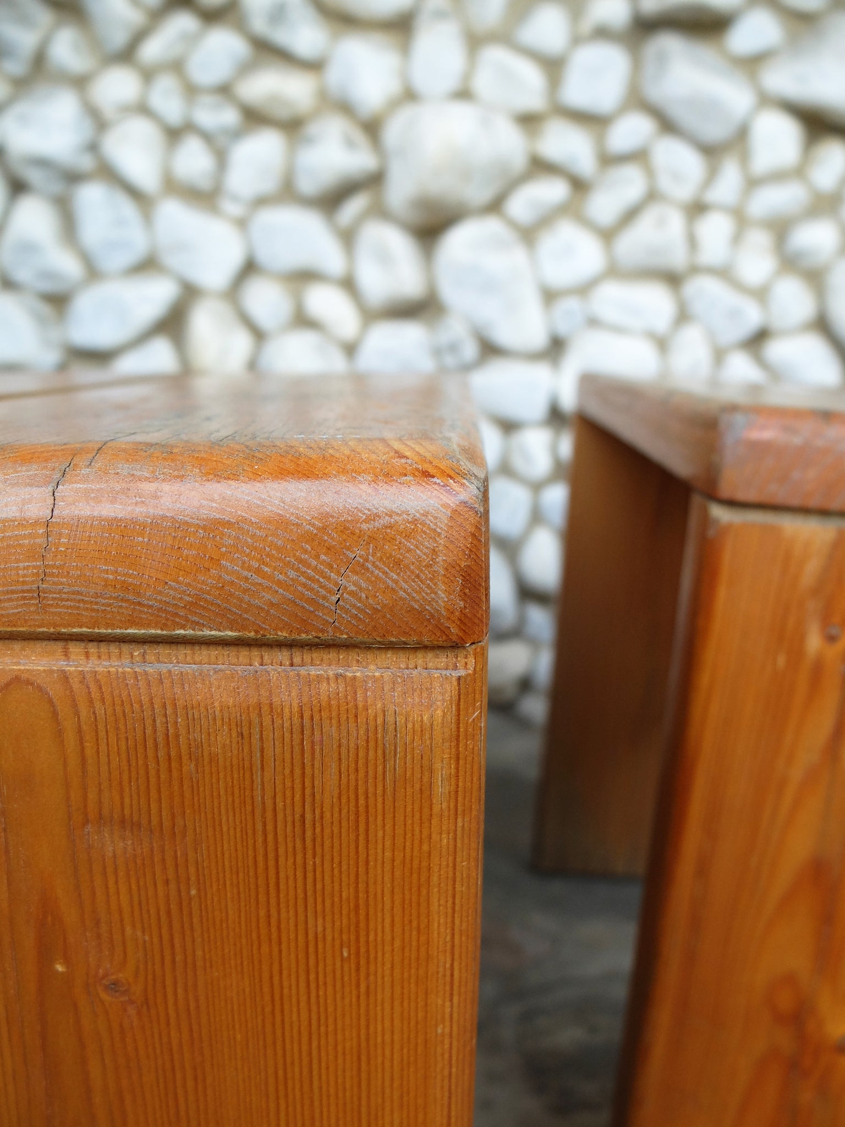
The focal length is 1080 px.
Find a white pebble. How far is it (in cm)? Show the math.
Position in the image: (449, 160)
Opposite edges: (384, 181), (523, 134)
Size in the image = √((523 - 384)² + (181 - 134)²) = 147 px
Real size ≈ 17.3 cm
Depth = focal length × real size / size in the image = 1080 × 17.3 / 147 = 127.1 cm
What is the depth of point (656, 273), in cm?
133.2
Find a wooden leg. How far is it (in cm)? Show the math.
Position in the image: (612, 658)
Opposite edges: (592, 871), (629, 449)
Size in the image = √((629 - 592)² + (871 - 449)²) = 424 px
Real size ≈ 40.5 cm
Depth = focal length × real size / size in the image = 1080 × 40.5 / 424 = 103.2 cm
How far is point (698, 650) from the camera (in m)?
0.631
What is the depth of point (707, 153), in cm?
130.9
